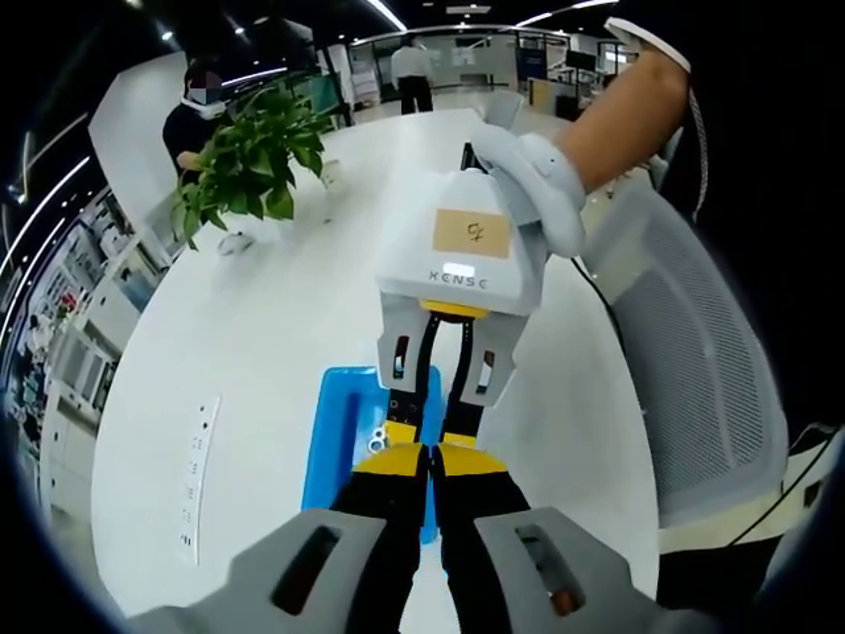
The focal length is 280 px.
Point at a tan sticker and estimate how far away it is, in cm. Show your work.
Pixel: (462, 231)
Edge pixels: (434, 229), (510, 237)
Apparent size = √((510 - 434)² + (237 - 229)²) = 76 px
Actual size ≈ 2.5 cm
Distance = focal length × actual size / apparent size = 280 × 2.5 / 76 = 9.2 cm
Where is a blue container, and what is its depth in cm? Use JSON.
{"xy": [353, 399], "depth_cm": 30.6}
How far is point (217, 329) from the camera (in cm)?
42.2
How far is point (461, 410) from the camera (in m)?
0.163
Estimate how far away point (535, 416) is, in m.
0.270
